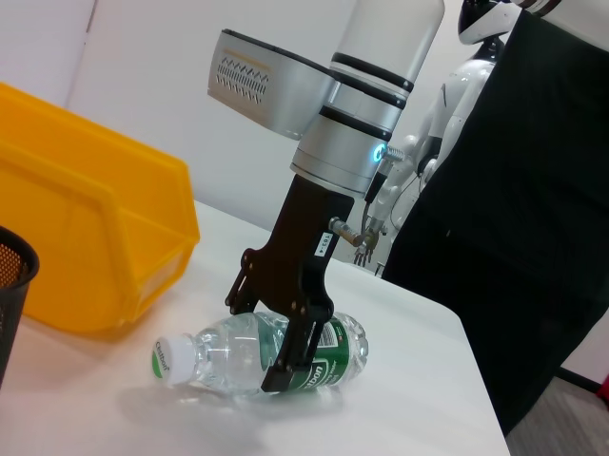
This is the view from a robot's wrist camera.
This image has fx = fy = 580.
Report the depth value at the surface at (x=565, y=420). I'd estimate 256.6 centimeters.
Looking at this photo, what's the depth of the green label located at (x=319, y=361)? Close to 42.8 centimeters.
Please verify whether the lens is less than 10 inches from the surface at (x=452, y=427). no
